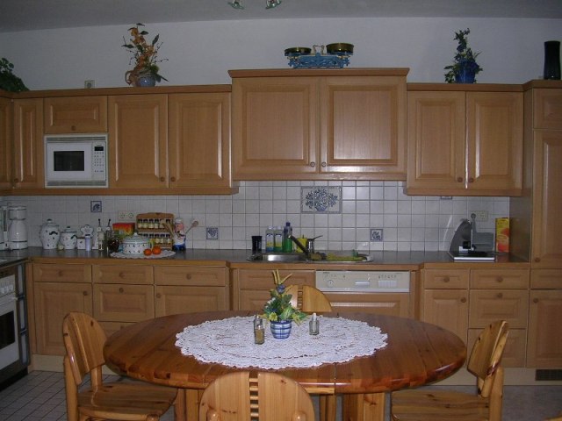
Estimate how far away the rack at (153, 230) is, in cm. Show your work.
Edge pixels: (135, 228), (173, 228)
Physical span: about 29.3 cm
Span in pixels = 173 - 135 = 38 px
Focal length: about 620 px
Depth = focal length * physical span / span in pixels = 620 * 29.3 / 38 = 478.1 cm
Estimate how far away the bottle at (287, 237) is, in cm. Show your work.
Edge pixels: (287, 221), (287, 252)
Physical span: about 23.0 cm
Span in pixels = 252 - 221 = 31 px
Depth = focal length * physical span / span in pixels = 620 * 23.0 / 31 = 460.0 cm
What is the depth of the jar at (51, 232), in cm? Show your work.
Edge pixels: (49, 218), (49, 249)
Physical span: about 24.1 cm
Span in pixels = 249 - 218 = 31 px
Depth = focal length * physical span / span in pixels = 620 * 24.1 / 31 = 482.0 cm
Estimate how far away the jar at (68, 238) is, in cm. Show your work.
Edge pixels: (68, 226), (68, 249)
Physical span: about 18.3 cm
Span in pixels = 249 - 226 = 23 px
Depth = focal length * physical span / span in pixels = 620 * 18.3 / 23 = 493.3 cm
